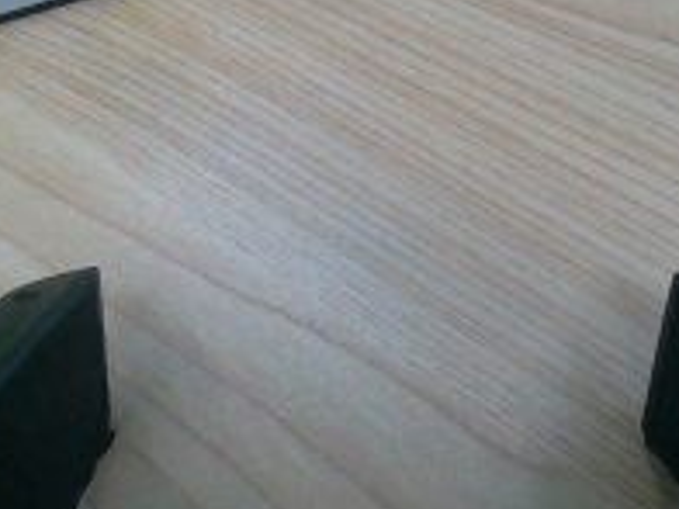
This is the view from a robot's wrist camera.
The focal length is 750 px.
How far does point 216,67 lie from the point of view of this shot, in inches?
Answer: Close to 5.3 in.
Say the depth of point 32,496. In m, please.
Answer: The camera is 0.066 m from point 32,496.
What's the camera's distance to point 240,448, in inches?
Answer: I'd estimate 3.9 in.
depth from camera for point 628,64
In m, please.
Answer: Roughly 0.138 m from the viewpoint.
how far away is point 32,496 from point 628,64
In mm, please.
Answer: Somewhere around 121 mm.
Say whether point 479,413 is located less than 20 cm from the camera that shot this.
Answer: yep
